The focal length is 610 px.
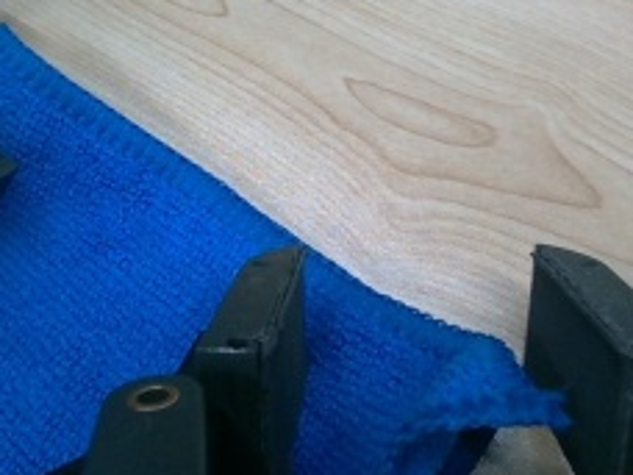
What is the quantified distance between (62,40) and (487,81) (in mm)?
105

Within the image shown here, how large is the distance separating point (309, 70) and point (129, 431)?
101 millimetres

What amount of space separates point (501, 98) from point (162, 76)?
7.9cm

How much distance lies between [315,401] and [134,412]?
31 millimetres

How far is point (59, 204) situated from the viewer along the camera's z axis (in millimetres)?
111

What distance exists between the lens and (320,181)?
128 millimetres

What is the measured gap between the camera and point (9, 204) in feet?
0.367

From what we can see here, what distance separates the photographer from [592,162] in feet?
0.399

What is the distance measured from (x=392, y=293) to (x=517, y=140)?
4.4 cm

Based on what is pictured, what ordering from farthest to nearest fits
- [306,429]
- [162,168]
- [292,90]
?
[292,90], [162,168], [306,429]

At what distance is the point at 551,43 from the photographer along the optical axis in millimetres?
136

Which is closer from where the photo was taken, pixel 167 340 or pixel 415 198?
pixel 167 340

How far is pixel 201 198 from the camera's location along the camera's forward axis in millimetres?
108

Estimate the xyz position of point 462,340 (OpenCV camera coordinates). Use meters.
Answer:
(0.021, 0.015, 0.085)

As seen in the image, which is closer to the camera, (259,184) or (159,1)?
(259,184)

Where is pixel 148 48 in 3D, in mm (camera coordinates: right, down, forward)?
(-40, -46, 151)

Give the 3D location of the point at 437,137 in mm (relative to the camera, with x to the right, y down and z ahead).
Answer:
(26, -22, 129)

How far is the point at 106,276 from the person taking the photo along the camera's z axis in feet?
0.335

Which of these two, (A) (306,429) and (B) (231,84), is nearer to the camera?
(A) (306,429)

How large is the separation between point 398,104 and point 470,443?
0.250 feet

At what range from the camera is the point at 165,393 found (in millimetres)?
68

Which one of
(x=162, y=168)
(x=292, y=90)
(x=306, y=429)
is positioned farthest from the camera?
(x=292, y=90)

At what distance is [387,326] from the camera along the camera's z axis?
3.56 inches
